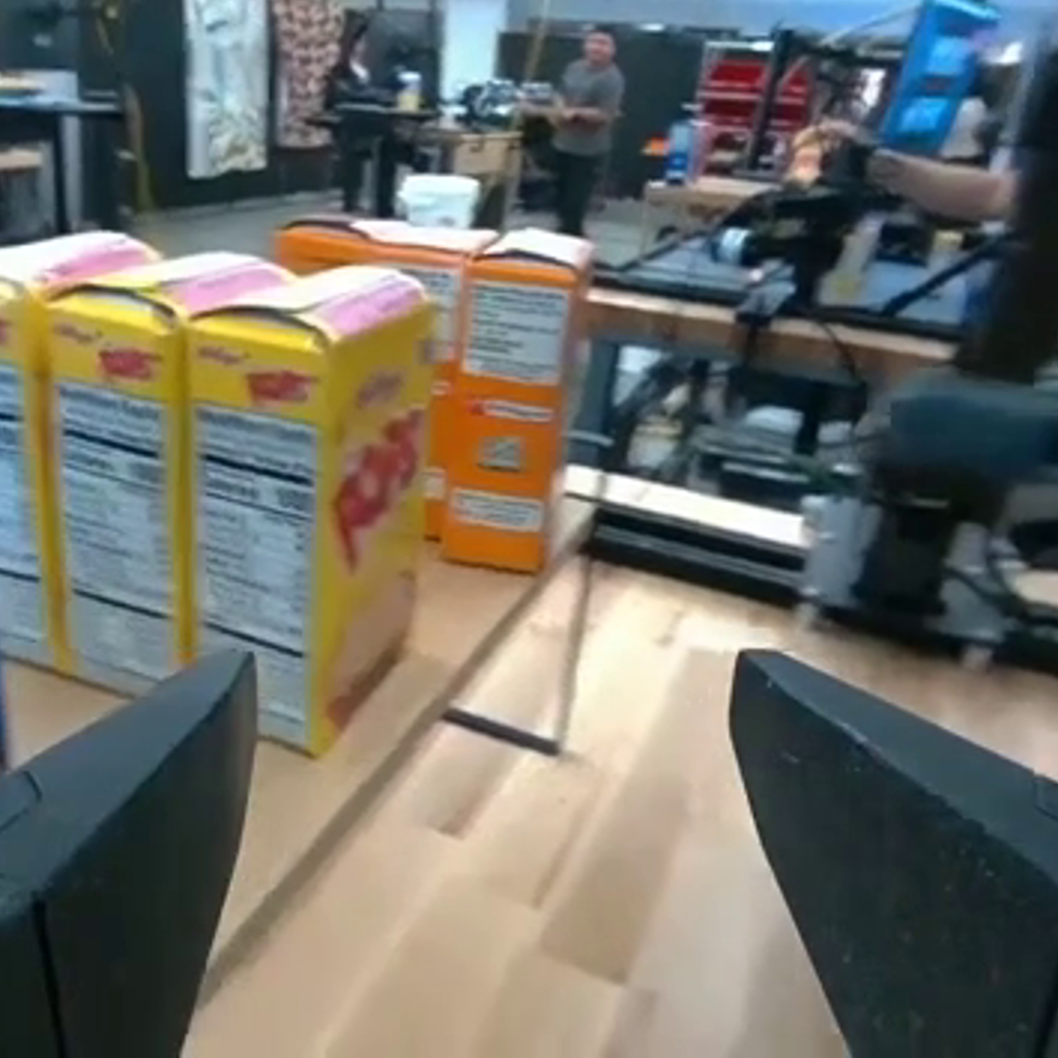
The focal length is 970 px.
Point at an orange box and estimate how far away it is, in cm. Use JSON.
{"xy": [527, 276], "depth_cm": 34.9}
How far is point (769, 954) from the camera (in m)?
0.411
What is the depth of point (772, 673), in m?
0.097
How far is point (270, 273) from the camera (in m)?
0.285
